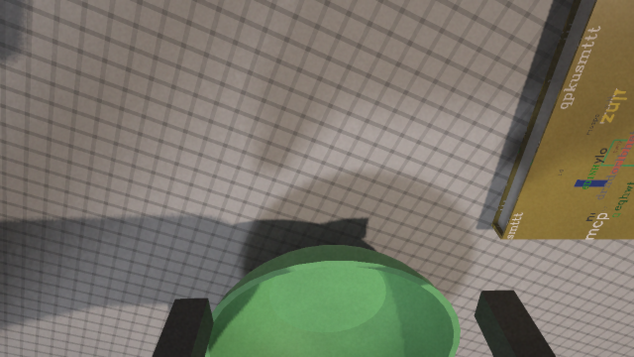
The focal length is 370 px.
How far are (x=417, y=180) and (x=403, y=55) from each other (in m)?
0.06

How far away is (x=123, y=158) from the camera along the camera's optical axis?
157 millimetres

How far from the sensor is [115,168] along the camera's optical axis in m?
0.16

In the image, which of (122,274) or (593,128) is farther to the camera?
(122,274)

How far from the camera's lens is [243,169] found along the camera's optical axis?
0.530ft

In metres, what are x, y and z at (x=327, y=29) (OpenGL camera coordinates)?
(0.004, 0.053, -0.131)

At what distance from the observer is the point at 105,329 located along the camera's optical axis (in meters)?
0.22

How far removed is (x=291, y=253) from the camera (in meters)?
0.16

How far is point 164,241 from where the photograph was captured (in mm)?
183

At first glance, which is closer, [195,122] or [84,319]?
[195,122]

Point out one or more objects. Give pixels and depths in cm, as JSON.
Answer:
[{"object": "bowl", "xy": [334, 308], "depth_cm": 20.8}]

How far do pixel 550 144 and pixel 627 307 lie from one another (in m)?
0.15

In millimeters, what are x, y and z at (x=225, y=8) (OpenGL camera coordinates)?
(-31, 58, -127)

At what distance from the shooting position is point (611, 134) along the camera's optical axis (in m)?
0.14

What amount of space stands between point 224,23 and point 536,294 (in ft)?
0.71

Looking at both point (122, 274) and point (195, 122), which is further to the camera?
point (122, 274)

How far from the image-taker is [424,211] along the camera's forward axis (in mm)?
177

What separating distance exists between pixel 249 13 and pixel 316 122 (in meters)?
0.05
